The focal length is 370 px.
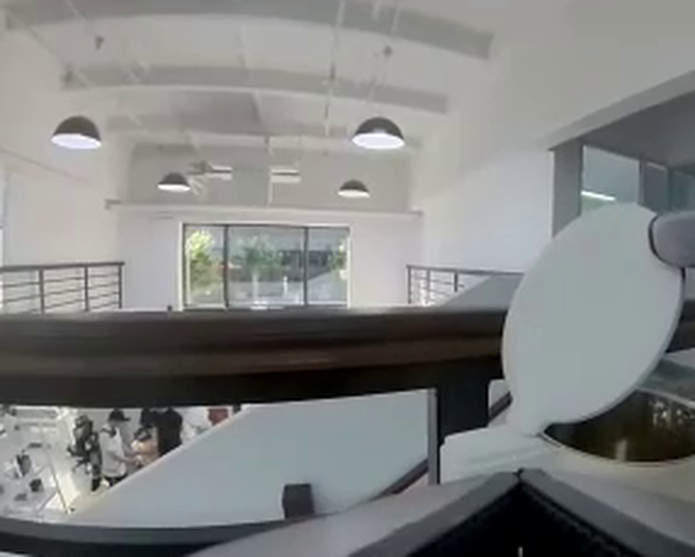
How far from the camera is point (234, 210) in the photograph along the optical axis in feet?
20.595

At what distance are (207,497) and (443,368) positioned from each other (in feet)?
6.773

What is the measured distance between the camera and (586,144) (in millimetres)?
2981

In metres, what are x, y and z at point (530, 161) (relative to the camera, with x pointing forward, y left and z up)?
(3.214, -1.727, 1.199)

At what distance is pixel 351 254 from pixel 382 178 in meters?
1.419

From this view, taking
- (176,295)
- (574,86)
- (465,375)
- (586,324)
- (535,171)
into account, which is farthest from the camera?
(176,295)

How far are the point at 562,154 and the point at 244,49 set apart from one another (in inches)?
158.94

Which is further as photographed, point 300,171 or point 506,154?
point 300,171

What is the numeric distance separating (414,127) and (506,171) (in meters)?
2.659

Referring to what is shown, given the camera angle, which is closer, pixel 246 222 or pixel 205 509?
pixel 205 509

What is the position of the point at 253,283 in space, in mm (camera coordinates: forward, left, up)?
(6167, 1476, -74)

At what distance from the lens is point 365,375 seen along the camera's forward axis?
0.346 meters

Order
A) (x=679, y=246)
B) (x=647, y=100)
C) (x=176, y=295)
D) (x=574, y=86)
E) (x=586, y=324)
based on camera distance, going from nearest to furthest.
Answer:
(x=679, y=246) < (x=586, y=324) < (x=647, y=100) < (x=574, y=86) < (x=176, y=295)

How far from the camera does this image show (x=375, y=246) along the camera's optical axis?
248.84 inches

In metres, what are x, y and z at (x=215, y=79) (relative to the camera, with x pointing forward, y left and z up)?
(4.926, 1.930, 2.597)

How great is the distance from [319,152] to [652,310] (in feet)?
21.770

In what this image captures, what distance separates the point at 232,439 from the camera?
1.947m

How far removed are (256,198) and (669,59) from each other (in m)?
5.873

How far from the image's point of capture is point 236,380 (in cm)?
33.7

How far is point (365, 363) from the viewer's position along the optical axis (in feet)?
1.129

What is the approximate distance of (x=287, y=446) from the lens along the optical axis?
1970 mm

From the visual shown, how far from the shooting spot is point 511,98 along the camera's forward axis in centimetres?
327.7
